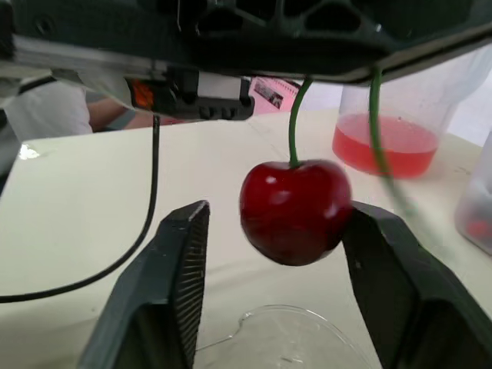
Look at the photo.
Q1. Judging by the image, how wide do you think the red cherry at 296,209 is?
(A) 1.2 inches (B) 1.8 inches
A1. (A)

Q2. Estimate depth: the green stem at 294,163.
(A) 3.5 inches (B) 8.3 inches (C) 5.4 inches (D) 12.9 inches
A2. (A)

